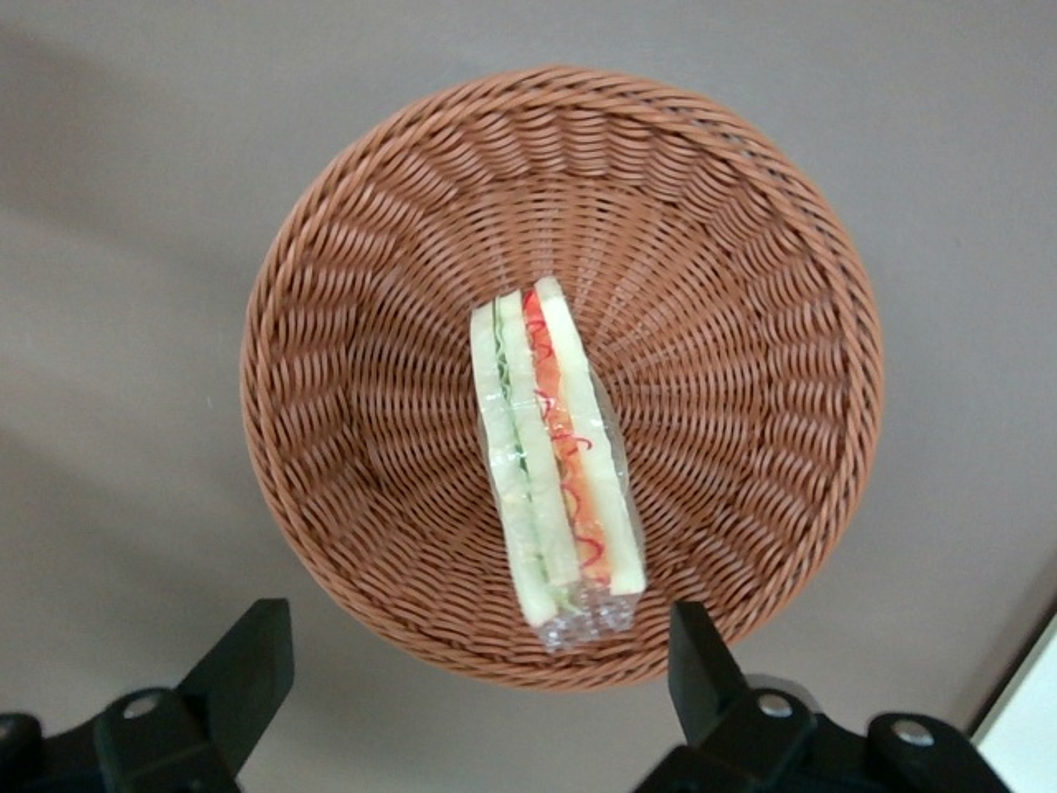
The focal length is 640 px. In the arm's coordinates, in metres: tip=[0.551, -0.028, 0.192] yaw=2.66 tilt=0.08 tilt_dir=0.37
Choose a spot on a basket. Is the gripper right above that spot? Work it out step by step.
Basket: pixel (332, 331)
Going straight down, the gripper lands at: (512, 486)
Gap right in the image ≈ -0.094 m
Gap up in the image ≈ 0.053 m
Image right, in the arm's axes = (cos(yaw), sin(yaw)) = (cos(2.66), sin(2.66)) = (-0.886, 0.463)
Image up, in the arm's axes = (-sin(yaw), cos(yaw)) = (-0.463, -0.886)
Move = gap right · image right + gap up · image up = -0.094 · (-0.886, 0.463) + 0.053 · (-0.463, -0.886) = (0.059, -0.090) m
Goal = tip + move = (0.551, -0.028) + (0.059, -0.090) = (0.610, -0.118) m
Length of the move = √(0.059² + (-0.090)²) = 0.108 m
Lined up (within 0.02 m)? 0.108 ≥ 0.02, so no
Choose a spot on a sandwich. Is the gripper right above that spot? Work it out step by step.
Sandwich: pixel (554, 465)
Going straight down, the gripper lands at: (512, 486)
Gap right in the image ≈ 0.017 m
Gap up in the image ≈ 0.008 m
Image right, in the arm's axes = (cos(yaw), sin(yaw)) = (cos(2.66), sin(2.66)) = (-0.886, 0.463)
Image up, in the arm's axes = (-sin(yaw), cos(yaw)) = (-0.463, -0.886)
Move = gap right · image right + gap up · image up = 0.017 · (-0.886, 0.463) + 0.008 · (-0.463, -0.886) = (-0.019, 0.001) m
Goal = tip + move = (0.551, -0.028) + (-0.019, 0.001) = (0.532, -0.027) m
Length of the move = √((-0.019)² + 0.001²) = 0.019 m
Lined up (within 0.02 m)? 0.019 < 0.02, so yes
